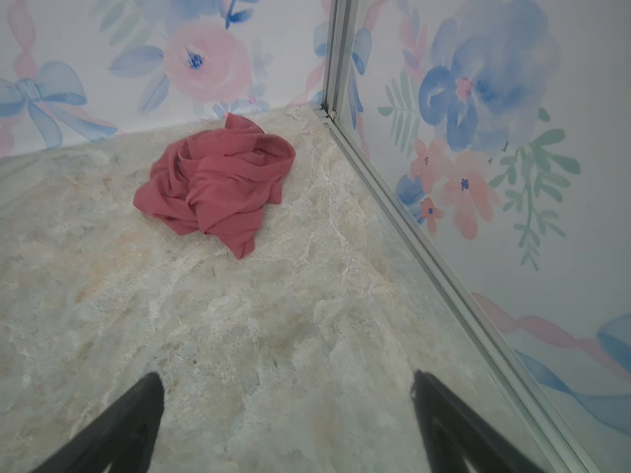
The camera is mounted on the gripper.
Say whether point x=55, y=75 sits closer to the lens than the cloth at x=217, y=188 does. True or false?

False.

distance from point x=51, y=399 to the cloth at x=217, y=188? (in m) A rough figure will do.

0.24 m.

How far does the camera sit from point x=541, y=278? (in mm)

279 mm.

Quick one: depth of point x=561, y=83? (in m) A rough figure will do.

0.23 m.

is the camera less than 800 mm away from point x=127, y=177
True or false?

True.

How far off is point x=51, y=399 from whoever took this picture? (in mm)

214 mm.

